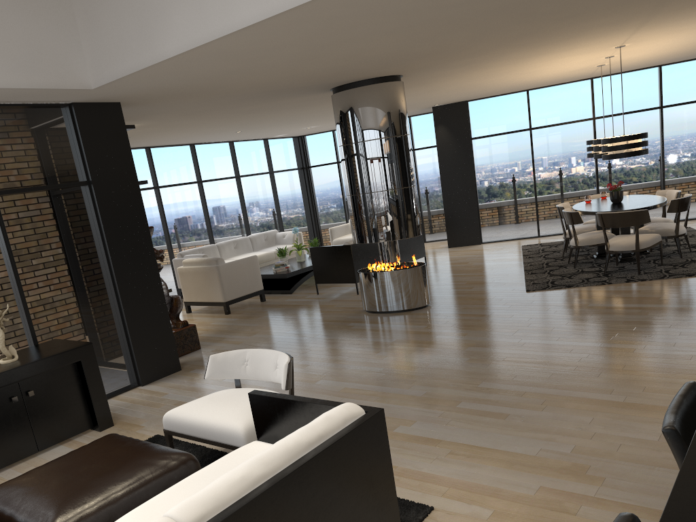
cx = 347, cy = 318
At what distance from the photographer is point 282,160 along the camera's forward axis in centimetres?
1322

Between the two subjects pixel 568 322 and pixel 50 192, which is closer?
pixel 50 192

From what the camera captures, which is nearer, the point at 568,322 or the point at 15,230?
the point at 15,230

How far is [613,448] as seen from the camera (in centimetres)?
343

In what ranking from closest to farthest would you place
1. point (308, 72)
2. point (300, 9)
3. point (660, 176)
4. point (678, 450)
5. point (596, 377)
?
point (678, 450) → point (300, 9) → point (596, 377) → point (308, 72) → point (660, 176)

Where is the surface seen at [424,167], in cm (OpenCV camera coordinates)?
(166, -329, 1306)

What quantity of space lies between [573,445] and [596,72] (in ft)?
27.8

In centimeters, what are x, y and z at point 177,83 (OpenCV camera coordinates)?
(-151, -208, 531)

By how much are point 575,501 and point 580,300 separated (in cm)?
413

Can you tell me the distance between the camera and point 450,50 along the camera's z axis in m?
5.80

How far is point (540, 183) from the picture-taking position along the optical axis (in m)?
11.4

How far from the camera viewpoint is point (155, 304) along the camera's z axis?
6.13m

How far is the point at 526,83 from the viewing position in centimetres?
989

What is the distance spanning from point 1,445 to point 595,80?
10723 mm

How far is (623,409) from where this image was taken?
3.89 meters

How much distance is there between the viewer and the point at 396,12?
4.04 m

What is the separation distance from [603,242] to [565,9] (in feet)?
12.9

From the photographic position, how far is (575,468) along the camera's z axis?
328 centimetres

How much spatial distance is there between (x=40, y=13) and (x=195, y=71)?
3.96 ft

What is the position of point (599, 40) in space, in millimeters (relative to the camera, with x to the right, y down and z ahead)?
(2775, -3064, 6611)

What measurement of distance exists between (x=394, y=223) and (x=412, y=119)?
659cm

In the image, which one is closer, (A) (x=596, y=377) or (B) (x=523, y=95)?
(A) (x=596, y=377)

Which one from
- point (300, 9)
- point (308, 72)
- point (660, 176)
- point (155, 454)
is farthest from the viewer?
point (660, 176)
